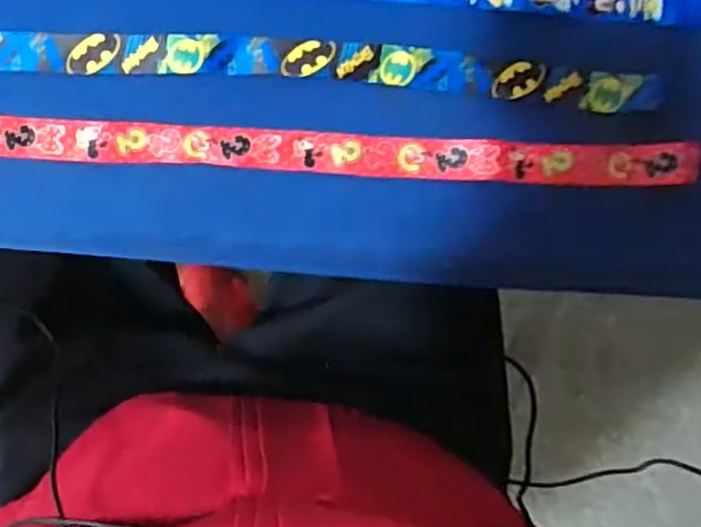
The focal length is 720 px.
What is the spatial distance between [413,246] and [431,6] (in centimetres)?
12.2

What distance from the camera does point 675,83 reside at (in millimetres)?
409

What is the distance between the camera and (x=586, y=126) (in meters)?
0.410

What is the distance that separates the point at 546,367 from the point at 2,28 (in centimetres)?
103.0

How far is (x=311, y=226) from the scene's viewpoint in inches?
14.61

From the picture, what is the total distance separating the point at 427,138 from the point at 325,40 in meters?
0.072

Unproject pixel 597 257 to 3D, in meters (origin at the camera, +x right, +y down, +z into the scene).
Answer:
(0.123, -0.004, 0.414)

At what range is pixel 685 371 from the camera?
129.3cm

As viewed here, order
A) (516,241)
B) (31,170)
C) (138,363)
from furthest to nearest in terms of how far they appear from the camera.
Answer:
(138,363), (516,241), (31,170)

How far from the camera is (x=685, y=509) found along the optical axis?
1.273 m

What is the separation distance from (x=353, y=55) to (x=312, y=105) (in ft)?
0.105

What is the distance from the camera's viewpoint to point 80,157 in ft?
1.104

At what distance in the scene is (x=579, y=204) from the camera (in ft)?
1.334

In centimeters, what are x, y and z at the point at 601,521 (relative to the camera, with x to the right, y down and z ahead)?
(36.9, 39.3, 124.8)

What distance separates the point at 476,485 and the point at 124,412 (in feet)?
0.746

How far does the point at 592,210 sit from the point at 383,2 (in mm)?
153

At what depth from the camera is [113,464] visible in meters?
0.432

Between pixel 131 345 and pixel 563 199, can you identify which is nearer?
pixel 563 199

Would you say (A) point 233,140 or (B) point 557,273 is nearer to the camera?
(A) point 233,140

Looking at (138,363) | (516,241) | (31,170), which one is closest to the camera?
(31,170)

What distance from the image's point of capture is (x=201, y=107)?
1.160 ft

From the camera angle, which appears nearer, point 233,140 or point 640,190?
point 233,140

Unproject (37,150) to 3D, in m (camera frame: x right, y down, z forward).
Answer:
(-0.155, -0.056, 0.334)
